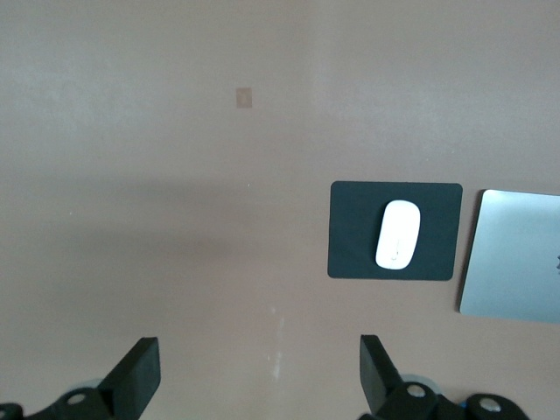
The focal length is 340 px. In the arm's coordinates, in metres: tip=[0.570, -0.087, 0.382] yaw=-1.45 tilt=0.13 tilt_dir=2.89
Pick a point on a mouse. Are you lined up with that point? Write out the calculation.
Mouse: pixel (401, 216)
Going straight down, the gripper lands at: (287, 202)
Offset right in the picture ≈ 0.178 m
Offset up in the picture ≈ -0.024 m
Picture right, in the arm's axes = (cos(yaw), sin(yaw)) = (cos(-1.45), sin(-1.45)) = (0.121, -0.993)
Picture up, in the arm's axes = (-sin(yaw), cos(yaw)) = (0.993, 0.121)
Move = offset right × picture right + offset up × picture up = 0.178 × (0.121, -0.993) + (-0.024) × (0.993, 0.121) = (-0.002, -0.180) m
Goal = tip + move = (0.570, -0.087) + (-0.002, -0.180) = (0.568, -0.267) m
Distance to move = √((-0.002)² + (-0.180)²) = 0.180 m
Lined up (within 0.02 m)? 0.180 ≥ 0.02, so no
